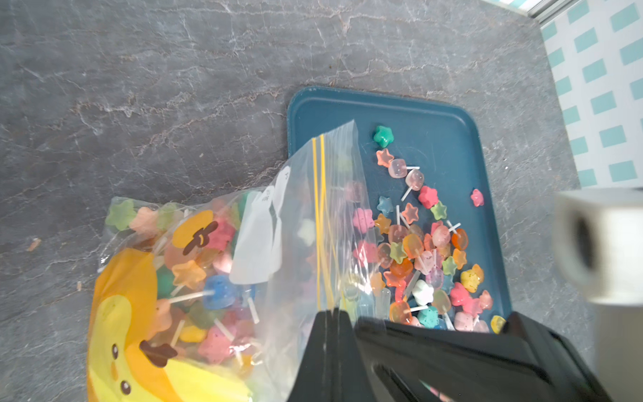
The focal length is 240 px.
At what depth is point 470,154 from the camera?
33.0cm

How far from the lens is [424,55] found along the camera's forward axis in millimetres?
334

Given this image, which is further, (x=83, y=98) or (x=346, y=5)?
(x=346, y=5)

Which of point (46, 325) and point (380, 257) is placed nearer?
point (46, 325)

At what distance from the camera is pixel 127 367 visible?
0.133 metres

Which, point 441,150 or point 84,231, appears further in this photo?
point 441,150

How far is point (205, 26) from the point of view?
23.5cm

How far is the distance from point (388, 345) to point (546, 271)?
388 mm

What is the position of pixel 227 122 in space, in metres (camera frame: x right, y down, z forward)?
(-0.089, -0.071, 0.230)

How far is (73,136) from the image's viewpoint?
19.1 cm

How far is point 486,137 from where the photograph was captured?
0.353 metres

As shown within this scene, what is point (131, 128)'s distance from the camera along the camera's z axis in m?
0.204

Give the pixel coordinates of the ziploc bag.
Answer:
(299, 213)

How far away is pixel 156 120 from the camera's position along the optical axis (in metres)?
0.211

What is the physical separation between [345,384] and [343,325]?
22 mm

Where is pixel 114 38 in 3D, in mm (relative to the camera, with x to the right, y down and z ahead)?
(-179, -132, 208)

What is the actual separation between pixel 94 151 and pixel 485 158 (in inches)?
17.69

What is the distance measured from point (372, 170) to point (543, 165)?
347 millimetres

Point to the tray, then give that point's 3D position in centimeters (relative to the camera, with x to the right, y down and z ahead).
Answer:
[447,130], at (17.4, -9.1, 32.1)
